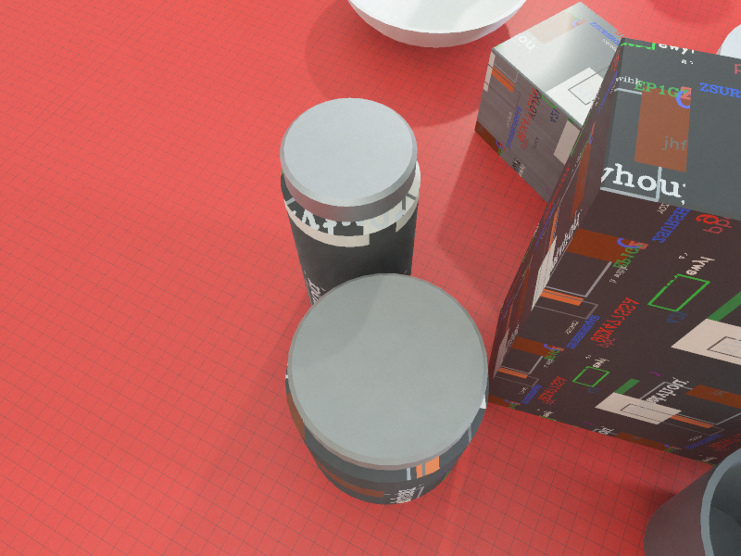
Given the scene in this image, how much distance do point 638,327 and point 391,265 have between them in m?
0.112

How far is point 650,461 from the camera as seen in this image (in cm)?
30.7

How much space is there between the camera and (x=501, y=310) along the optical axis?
338 millimetres

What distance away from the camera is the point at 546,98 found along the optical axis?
330mm

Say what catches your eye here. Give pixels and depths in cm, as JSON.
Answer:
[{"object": "jar", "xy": [350, 192], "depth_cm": 22.5}]

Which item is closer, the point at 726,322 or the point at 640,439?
the point at 726,322

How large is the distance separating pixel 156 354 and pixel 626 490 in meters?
0.268

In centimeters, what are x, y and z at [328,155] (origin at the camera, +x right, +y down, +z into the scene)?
(-1.7, -4.9, 23.3)

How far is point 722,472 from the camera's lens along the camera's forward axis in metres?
0.225

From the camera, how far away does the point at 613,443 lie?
312mm

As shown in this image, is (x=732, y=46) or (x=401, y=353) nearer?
(x=401, y=353)

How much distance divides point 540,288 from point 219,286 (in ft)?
0.707

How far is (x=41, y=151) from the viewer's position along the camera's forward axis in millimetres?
409

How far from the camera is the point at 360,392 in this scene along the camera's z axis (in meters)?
0.222

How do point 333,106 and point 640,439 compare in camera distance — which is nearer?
point 333,106

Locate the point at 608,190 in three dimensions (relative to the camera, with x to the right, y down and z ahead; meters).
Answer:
(0.060, -0.022, 0.148)

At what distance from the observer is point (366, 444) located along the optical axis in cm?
21.3

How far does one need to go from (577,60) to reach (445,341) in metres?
0.209
